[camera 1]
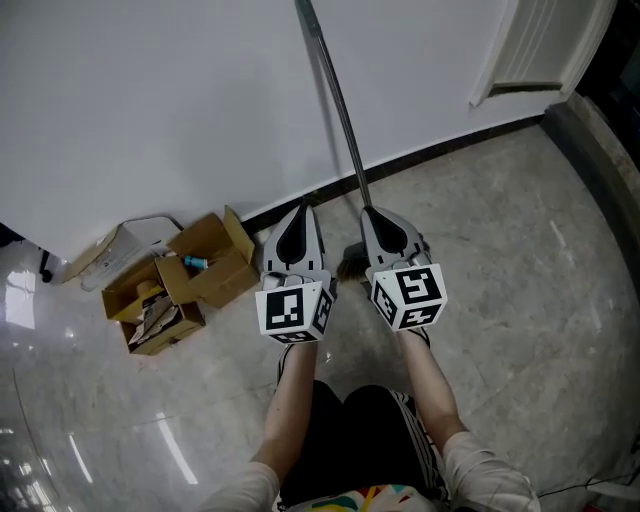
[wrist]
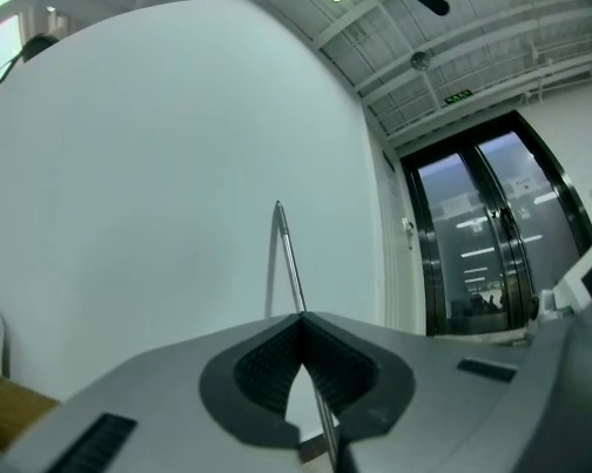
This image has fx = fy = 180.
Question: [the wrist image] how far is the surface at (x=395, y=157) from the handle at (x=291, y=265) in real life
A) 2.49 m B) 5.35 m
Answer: A

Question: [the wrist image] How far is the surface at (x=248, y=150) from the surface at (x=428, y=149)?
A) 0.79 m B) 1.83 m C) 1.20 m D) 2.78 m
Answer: D

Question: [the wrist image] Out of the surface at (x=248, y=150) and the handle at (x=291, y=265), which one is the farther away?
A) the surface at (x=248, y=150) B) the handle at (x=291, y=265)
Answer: A

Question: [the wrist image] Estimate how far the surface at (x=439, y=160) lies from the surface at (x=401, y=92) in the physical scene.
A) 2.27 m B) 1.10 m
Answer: B

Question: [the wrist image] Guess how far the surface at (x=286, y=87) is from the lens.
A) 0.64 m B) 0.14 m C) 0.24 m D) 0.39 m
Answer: A

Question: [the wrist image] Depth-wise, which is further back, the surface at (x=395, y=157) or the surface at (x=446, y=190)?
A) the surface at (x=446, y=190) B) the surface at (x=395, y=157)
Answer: B

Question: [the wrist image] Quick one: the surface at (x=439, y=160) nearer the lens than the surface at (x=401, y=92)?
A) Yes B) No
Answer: B

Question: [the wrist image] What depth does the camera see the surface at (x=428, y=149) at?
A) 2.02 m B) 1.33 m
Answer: A

